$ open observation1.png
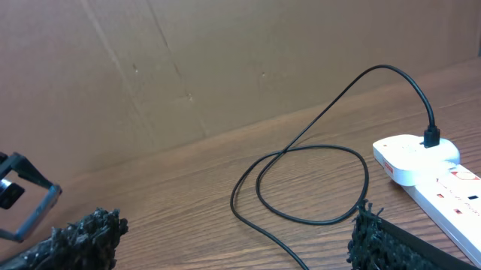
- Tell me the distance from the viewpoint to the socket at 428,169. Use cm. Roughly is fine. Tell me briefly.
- That's 27 centimetres.
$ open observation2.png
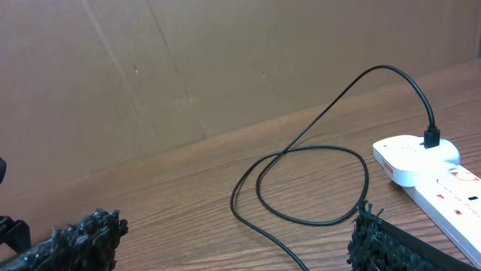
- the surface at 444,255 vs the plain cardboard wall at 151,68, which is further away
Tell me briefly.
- I think the plain cardboard wall at 151,68.
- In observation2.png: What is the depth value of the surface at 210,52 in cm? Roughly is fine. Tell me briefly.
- 58 centimetres from the camera.
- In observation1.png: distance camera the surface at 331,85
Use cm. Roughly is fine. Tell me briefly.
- 60 centimetres or so.
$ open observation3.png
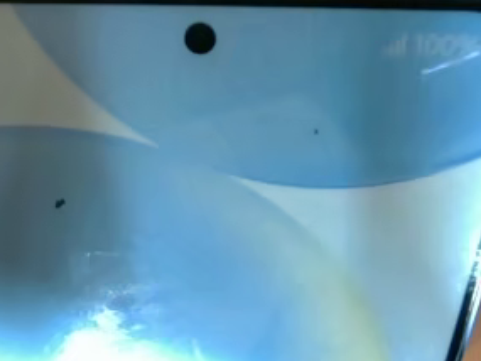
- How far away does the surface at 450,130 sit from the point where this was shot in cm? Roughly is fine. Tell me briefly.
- 6 centimetres from the camera.
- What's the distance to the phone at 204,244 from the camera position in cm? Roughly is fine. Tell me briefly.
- 7 centimetres, roughly.
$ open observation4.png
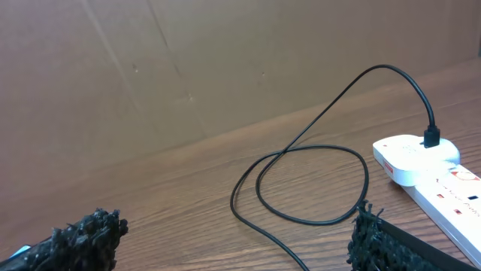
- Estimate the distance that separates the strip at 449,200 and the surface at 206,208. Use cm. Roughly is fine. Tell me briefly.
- Somewhere around 32 centimetres.
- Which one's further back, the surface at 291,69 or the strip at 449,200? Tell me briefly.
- The surface at 291,69, I'd say.
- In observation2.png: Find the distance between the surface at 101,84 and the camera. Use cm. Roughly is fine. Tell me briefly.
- It's roughly 63 centimetres from the lens.
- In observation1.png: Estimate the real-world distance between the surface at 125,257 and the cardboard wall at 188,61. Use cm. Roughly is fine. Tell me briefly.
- It's about 43 centimetres.
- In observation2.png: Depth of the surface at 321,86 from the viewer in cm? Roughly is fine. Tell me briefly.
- About 60 centimetres.
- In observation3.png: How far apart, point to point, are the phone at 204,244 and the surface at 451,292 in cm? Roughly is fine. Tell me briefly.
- I get 3 centimetres.
